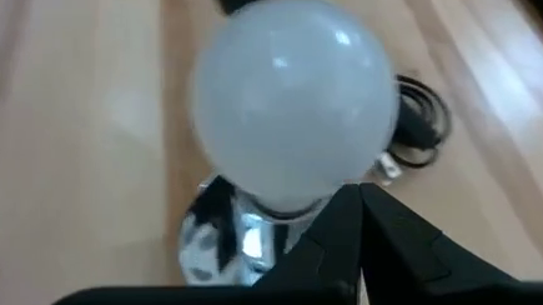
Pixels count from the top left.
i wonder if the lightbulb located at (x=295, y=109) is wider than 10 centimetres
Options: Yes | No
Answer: No
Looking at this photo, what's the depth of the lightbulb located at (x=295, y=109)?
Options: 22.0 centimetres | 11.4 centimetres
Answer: 11.4 centimetres
